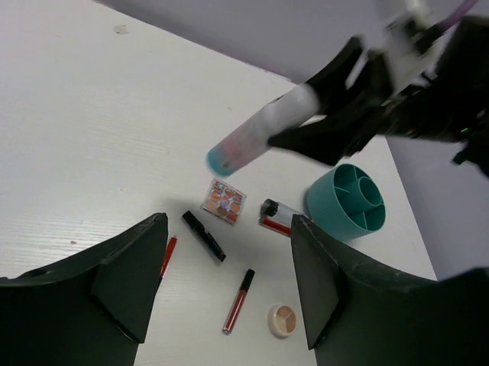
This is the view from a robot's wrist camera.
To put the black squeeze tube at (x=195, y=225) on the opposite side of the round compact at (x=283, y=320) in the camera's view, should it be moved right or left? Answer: right
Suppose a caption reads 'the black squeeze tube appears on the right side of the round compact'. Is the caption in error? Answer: yes
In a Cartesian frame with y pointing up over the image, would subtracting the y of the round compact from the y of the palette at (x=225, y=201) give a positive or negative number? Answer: positive
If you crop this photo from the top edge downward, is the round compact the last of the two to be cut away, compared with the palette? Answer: yes
